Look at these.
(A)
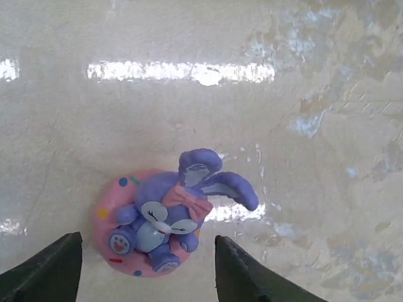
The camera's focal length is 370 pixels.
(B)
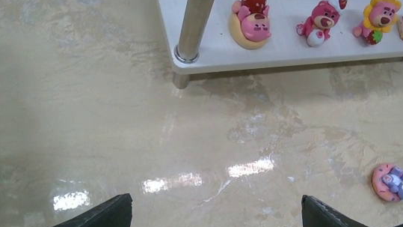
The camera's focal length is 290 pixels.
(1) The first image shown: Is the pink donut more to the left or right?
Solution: Left
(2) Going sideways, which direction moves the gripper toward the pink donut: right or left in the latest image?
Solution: Right
